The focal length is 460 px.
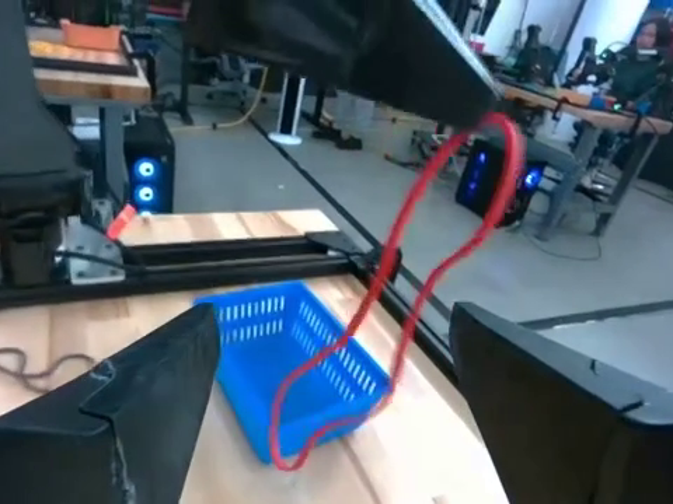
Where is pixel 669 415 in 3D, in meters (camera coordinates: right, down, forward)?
(0.043, 0.021, 0.063)

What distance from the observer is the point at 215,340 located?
0.339 ft

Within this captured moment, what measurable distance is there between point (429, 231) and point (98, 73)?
204.9 centimetres

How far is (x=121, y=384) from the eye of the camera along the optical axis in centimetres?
6.4

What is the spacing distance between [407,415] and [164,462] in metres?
0.363

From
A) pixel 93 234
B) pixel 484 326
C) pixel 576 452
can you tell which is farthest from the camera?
pixel 93 234

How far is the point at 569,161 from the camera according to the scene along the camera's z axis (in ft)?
9.678

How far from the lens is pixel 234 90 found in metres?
4.544

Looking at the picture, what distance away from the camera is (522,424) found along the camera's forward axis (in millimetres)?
82

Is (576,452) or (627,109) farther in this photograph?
(627,109)

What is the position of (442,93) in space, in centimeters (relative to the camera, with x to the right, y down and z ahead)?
(2.5, -3.9, 11.3)

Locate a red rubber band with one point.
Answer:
(417, 280)

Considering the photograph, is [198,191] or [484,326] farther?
[198,191]

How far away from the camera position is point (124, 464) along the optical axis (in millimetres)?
58

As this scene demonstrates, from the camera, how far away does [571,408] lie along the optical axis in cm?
7.1

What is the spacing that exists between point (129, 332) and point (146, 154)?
1.658 metres

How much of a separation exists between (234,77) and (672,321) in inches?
156.96

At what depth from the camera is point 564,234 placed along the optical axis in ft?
10.809
